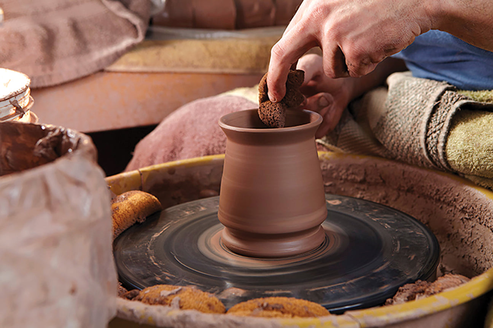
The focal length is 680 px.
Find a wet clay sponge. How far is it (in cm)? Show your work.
Location: (278, 308)
Endpoints: (229, 309), (328, 311)
Size in the image = √((328 - 229)² + (311 - 309)²) = 99 px
Physical size ≈ 8.6 cm
Depth = focal length · physical size / size in the image = 680 · 8.6 / 99 = 59.1 cm
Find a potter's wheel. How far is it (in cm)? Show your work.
Location: (310, 275)
Endpoints: (116, 256), (436, 258)
Size in the image = √((436 - 116)² + (258 - 256)²) = 320 px
Physical size ≈ 34.6 cm
Depth = focal length · physical size / size in the image = 680 · 34.6 / 320 = 73.5 cm
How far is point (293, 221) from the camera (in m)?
0.724
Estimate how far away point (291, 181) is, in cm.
72.5
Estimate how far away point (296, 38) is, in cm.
72.9
